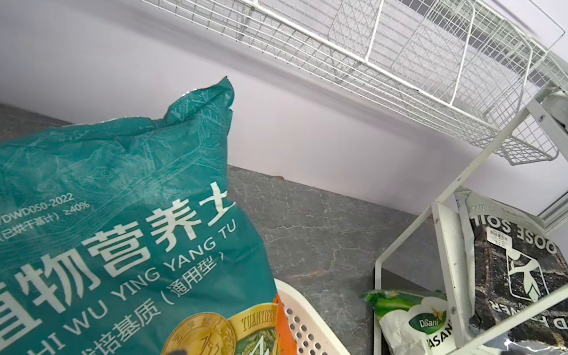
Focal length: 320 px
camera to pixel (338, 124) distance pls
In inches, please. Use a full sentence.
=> The camera sees pixel (338, 124) at a depth of 21.7 inches.
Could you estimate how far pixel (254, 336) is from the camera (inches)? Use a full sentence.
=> The distance from the camera to pixel (254, 336) is 9.7 inches.
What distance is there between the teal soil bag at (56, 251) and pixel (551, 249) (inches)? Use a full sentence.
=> The segment joining the teal soil bag at (56, 251) and pixel (551, 249) has a length of 20.1 inches.
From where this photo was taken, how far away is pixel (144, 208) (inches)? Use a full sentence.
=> Seen from the camera, pixel (144, 208) lies at a depth of 8.7 inches.
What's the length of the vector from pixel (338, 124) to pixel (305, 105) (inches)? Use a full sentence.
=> As the crow flies, pixel (338, 124) to pixel (305, 105) is 2.7 inches.
